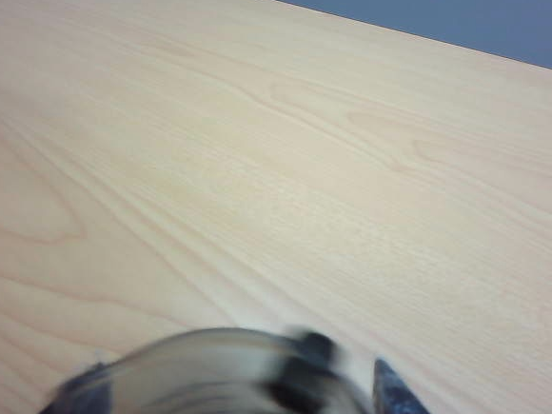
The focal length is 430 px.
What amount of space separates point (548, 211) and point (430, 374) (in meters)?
0.125

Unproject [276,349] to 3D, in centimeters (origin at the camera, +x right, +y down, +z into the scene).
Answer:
(0.0, 5.0, 15.2)

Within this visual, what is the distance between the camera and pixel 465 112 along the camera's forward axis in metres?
0.303

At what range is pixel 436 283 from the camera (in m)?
0.181

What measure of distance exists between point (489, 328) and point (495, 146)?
145 millimetres

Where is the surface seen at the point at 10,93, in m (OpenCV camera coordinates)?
(-0.178, -0.076, 0.295)

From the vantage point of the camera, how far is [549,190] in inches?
9.22

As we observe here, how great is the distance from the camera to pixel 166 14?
440 millimetres

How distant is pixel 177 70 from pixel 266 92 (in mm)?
76

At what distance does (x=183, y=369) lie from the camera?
5.71 inches

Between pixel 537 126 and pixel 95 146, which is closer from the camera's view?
pixel 95 146

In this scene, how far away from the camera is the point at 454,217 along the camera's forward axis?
21.4 cm

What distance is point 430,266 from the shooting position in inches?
7.41

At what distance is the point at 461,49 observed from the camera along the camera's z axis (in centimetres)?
39.9

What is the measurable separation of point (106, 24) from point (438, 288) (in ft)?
1.264

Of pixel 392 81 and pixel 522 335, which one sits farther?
pixel 392 81

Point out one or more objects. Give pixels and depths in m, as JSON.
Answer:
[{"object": "cup", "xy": [211, 382], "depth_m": 0.142}]

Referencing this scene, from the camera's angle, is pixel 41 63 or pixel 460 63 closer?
pixel 41 63
